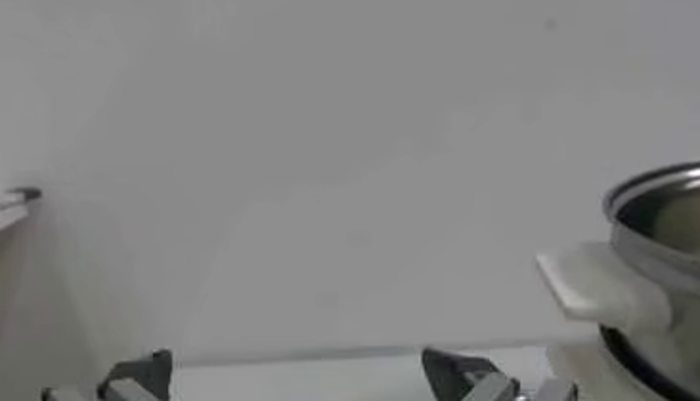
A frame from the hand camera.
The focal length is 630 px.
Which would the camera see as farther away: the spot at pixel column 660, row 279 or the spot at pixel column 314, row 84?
The spot at pixel column 314, row 84.
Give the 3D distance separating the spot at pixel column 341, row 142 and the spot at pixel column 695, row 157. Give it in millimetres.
336mm.
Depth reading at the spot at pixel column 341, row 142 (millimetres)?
642mm.
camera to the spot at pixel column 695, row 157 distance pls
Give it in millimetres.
645mm.
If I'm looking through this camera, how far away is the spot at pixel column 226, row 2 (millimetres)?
616mm.
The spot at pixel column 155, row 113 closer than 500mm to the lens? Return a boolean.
False
